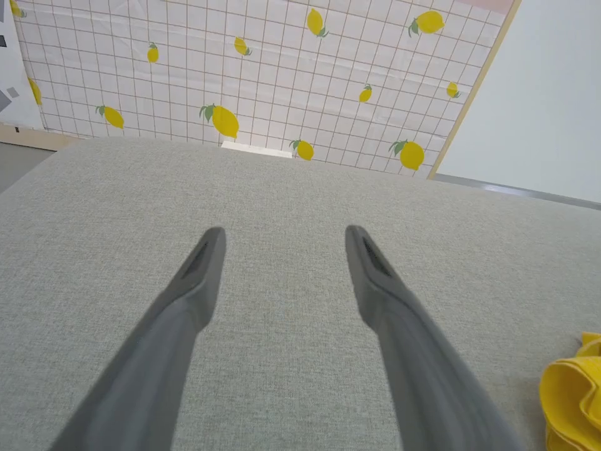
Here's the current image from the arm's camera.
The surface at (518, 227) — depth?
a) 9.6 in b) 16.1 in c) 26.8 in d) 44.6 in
b
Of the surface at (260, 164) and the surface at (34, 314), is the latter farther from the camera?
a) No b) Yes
a
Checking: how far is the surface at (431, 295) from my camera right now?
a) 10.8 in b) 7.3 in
a
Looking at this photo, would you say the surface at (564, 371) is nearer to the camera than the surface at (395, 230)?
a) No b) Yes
b
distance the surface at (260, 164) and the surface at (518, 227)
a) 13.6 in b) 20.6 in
a
